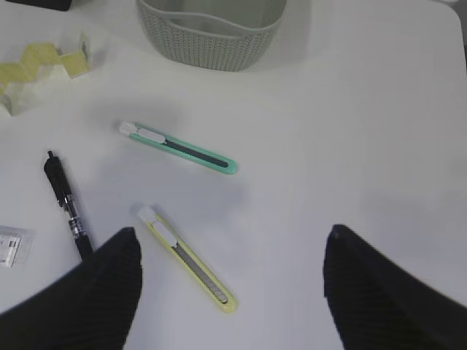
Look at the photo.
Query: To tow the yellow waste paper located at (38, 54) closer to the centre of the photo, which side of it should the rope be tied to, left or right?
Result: right
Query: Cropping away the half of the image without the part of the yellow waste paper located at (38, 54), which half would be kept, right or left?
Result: left
